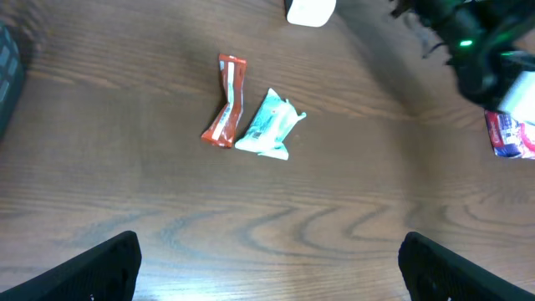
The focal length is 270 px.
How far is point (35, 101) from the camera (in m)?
0.375
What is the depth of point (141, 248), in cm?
37.6
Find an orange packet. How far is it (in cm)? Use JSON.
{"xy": [220, 134], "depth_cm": 43.1}
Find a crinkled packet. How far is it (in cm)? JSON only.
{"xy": [276, 119], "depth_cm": 44.6}
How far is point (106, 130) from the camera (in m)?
0.395
